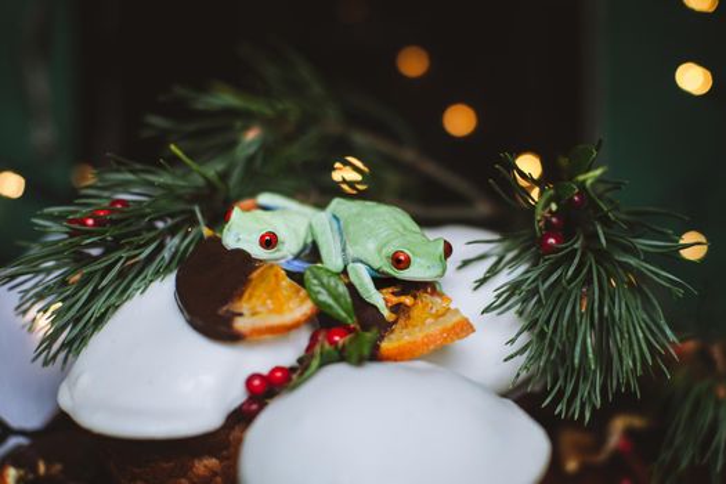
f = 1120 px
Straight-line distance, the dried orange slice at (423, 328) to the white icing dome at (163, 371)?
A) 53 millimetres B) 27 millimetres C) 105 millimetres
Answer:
C) 105 millimetres
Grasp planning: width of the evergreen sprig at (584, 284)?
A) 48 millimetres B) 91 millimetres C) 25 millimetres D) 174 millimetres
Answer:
B) 91 millimetres
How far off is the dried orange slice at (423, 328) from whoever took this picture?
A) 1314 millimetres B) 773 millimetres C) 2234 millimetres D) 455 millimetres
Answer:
D) 455 millimetres
